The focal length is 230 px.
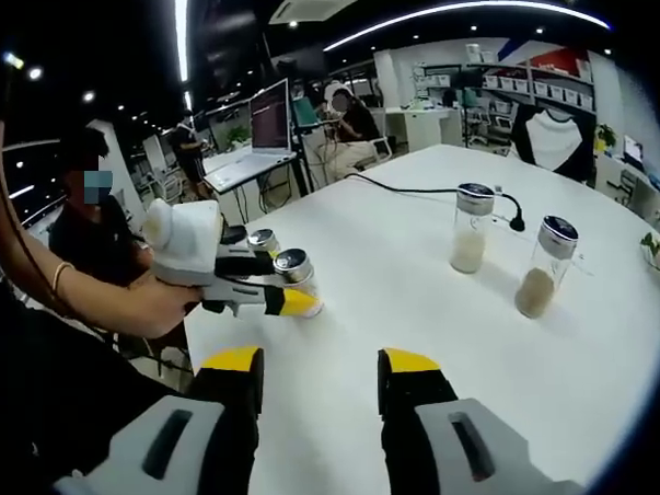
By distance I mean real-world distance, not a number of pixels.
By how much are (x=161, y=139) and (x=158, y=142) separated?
0.111 metres

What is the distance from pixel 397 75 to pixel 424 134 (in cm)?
325.3

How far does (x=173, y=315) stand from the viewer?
179 millimetres

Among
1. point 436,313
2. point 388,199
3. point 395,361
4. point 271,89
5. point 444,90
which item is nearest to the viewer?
point 395,361

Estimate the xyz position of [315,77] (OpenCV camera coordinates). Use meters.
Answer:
(-0.100, -1.409, 1.531)

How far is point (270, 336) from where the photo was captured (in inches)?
11.43

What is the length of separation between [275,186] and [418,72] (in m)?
4.724

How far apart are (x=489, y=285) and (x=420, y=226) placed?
0.192 meters

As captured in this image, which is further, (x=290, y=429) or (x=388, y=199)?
(x=388, y=199)

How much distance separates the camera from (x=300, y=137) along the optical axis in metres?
1.772

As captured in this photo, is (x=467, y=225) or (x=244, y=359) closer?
(x=244, y=359)

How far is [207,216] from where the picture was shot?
0.595 ft

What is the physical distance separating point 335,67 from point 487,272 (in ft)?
21.322

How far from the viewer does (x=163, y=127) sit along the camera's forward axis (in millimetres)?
3798

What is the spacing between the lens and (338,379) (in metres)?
0.225

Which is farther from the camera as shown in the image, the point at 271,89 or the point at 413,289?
the point at 271,89

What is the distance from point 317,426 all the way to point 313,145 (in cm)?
219.2

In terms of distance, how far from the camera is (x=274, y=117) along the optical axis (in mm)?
663

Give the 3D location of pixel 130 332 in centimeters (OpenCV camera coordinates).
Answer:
(-19.8, 8.6, 15.4)

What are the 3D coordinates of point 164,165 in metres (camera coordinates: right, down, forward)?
(-3.789, -1.898, 4.087)

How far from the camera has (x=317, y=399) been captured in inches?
8.18

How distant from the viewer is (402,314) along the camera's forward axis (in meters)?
0.280

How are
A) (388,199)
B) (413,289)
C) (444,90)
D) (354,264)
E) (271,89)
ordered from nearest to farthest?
(413,289) < (354,264) < (388,199) < (271,89) < (444,90)
